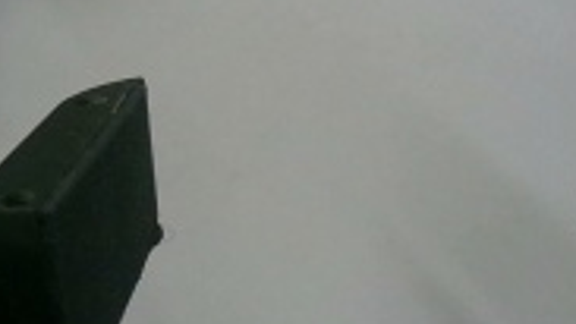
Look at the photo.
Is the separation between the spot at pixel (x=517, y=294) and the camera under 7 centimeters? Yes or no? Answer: No.
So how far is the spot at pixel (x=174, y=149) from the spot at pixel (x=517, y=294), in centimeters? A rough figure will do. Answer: I get 12 centimeters.
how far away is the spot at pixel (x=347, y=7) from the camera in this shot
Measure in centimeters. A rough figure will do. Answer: That's 25 centimeters.
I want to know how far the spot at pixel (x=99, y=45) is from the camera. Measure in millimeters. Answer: About 284 millimeters.
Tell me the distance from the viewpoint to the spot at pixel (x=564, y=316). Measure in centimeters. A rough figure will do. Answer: Somewhere near 16 centimeters.
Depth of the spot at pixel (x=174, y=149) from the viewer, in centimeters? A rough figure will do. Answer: That's 24 centimeters.
